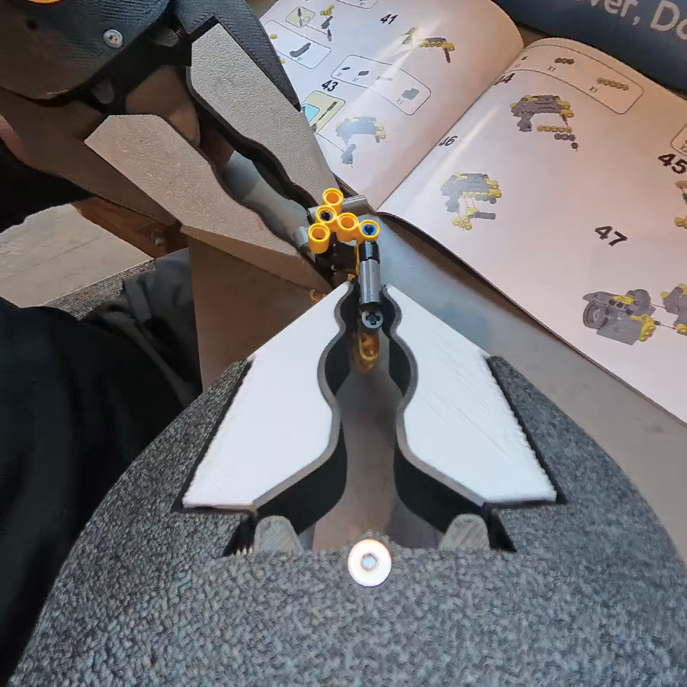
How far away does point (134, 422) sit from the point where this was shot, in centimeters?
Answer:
Roughly 26.4 cm from the viewpoint.
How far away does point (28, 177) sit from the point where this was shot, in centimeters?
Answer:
Roughly 22.4 cm from the viewpoint.
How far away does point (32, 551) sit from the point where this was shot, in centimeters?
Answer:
Roughly 19.4 cm from the viewpoint.
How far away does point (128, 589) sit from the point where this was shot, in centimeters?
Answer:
Roughly 5.7 cm from the viewpoint.
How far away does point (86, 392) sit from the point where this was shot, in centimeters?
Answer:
Roughly 24.6 cm from the viewpoint.
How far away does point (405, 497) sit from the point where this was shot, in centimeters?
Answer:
Roughly 7.8 cm from the viewpoint.
